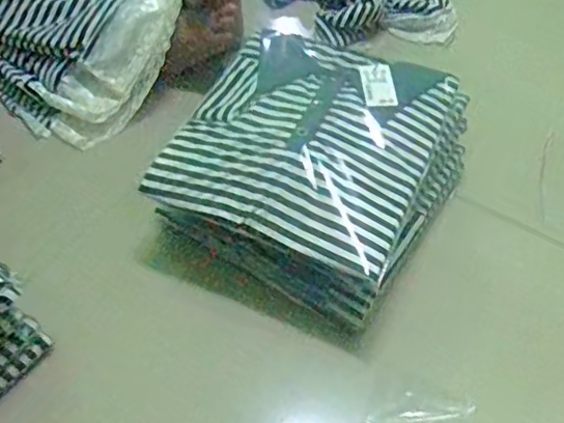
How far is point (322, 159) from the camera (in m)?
0.639
